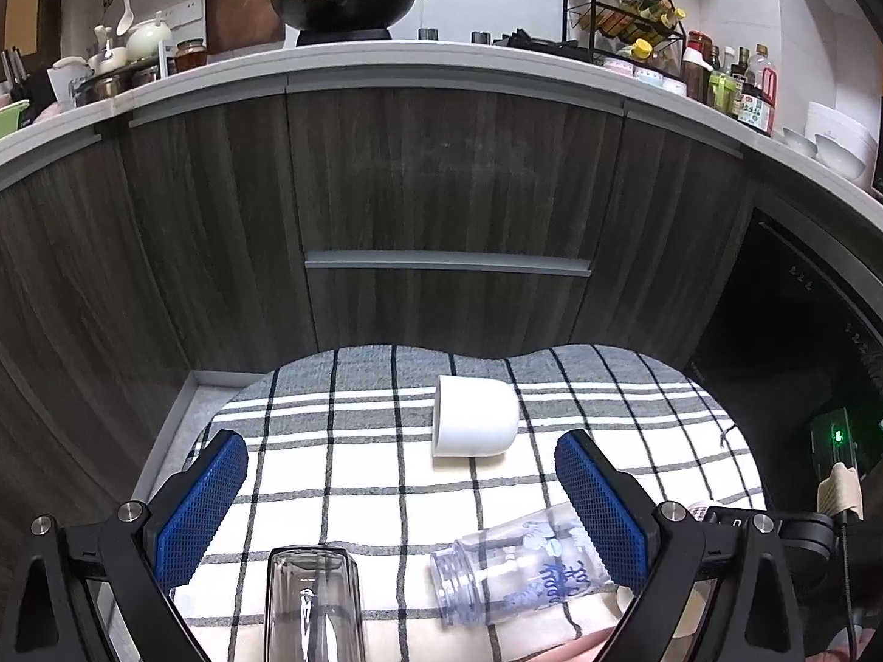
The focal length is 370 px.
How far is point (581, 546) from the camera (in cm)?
17.8
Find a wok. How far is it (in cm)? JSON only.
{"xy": [315, 11], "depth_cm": 56.3}
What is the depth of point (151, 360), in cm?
73.9
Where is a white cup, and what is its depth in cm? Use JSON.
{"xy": [474, 412], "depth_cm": 27.4}
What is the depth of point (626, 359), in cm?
40.4
